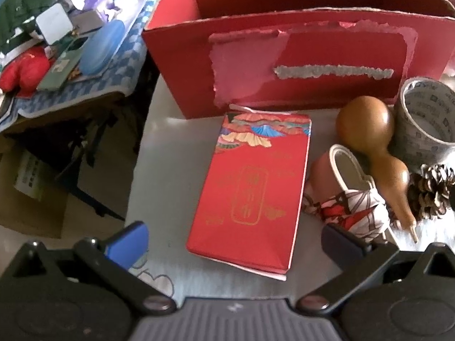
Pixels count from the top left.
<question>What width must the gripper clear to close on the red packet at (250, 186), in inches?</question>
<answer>About 3.2 in.</answer>
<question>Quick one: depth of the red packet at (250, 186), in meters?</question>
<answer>It's 0.215 m away.</answer>
